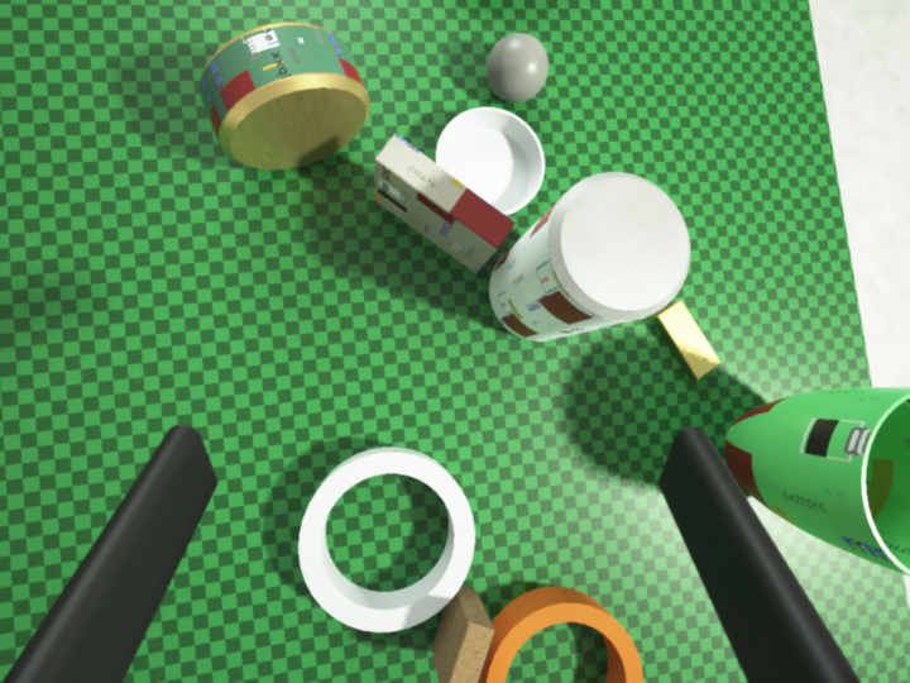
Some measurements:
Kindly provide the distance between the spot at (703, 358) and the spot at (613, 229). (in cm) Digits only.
17.1

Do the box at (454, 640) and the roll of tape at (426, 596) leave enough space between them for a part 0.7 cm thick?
No.

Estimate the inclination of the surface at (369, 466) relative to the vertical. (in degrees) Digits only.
90

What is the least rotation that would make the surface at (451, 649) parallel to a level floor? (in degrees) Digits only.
89

